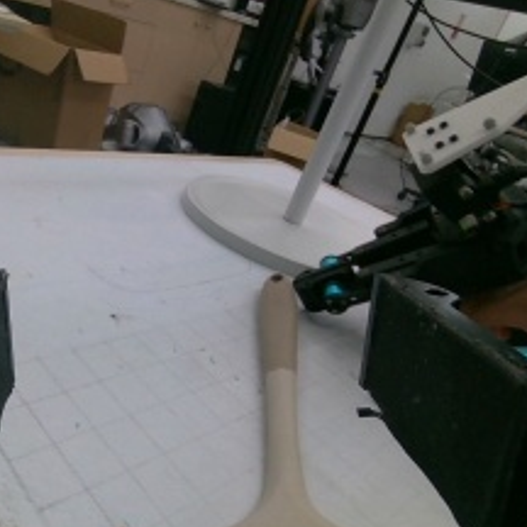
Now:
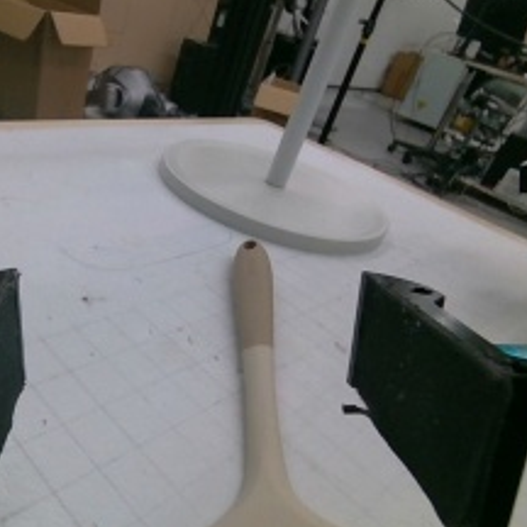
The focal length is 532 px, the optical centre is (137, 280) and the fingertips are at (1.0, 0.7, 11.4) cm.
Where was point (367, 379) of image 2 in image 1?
[380, 382]
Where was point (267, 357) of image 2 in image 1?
[289, 380]
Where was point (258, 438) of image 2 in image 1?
[277, 452]
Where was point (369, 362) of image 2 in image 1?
[383, 364]
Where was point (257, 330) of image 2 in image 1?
[280, 356]
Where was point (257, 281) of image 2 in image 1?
[282, 312]
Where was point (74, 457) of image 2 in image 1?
[105, 459]
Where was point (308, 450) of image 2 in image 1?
[325, 467]
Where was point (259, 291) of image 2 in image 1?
[284, 321]
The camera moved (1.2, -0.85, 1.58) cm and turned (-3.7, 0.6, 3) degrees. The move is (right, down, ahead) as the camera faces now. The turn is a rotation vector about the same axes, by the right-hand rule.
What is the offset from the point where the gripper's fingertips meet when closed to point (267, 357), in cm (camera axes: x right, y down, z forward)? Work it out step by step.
Same point in image 1: (289, 380)
Lens distortion: small
Corrected for the turn = (289, 380) rotated by (3.7, -0.6, -3) degrees = (286, 337)
Disparity in y = 337 - 357 = -20 px
Pixels from centre = 337 - 280 = 57 px
Depth = (focal length × move down - pixels from centre × move ahead) / disparity = (532 × (-0.85) - 57 × 1.58) / (-20) = (-452.2 - 90.06) / (-20) = -542.26 / (-20) = 27.1 cm
Right of the camera = (x - centre x) × depth / focal length = (267 - 137) × 27.1 / 532 = 6.6 cm
Down from the camera = (y - centre y) × depth / focal length = (357 - 280) × 27.1 / 532 = 3.9 cm
From the fingertips = (right, down, depth) - fingertips = (6.6, 3.9, 27.1) - (1.0, 0.7, 11.4) = (5.6, 3.2, 15.7) cm
If I closed now, would that point be between the fingertips? no
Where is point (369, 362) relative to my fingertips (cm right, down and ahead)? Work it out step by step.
Same point in image 1: (383, 364)
Lens distortion: small
Corrected for the turn = (383, 364) rotated by (3.7, -0.6, -3) degrees = (378, 316)
Disparity in y = 316 - 362 = -46 px
Pixels from centre = 316 - 280 = 36 px
Depth = (focal length × move down - pixels from centre × move ahead) / disparity = (532 × (-0.85) - 36 × 1.58) / (-46) = (-452.2 - 56.88) / (-46) = -509.08 / (-46) = 11.1 cm
Right of the camera = (x - centre x) × depth / focal length = (369 - 137) × 11.1 / 532 = 4.8 cm
Down from the camera = (y - centre y) × depth / focal length = (362 - 280) × 11.1 / 532 = 1.7 cm
From the fingertips = (right, down, depth) - fingertips = (4.8, 1.7, 11.1) - (1.0, 0.7, 11.4) = (3.8, 1.0, -0.3) cm
If I closed now, would that point be between the fingertips? maybe
